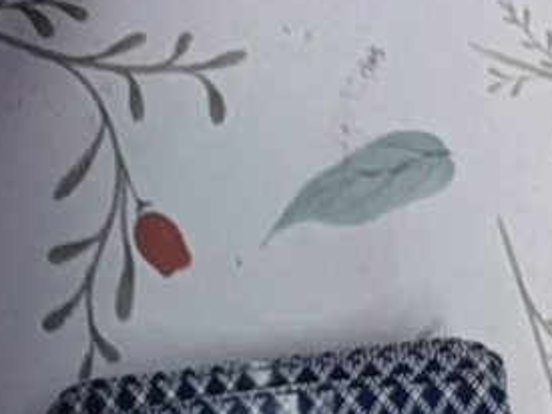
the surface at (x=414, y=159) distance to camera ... 4 inches
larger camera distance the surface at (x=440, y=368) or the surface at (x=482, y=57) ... the surface at (x=482, y=57)
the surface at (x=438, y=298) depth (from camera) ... 4 inches
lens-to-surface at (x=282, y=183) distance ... 4 inches
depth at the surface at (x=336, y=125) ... 4 inches
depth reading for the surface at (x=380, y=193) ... 4 inches
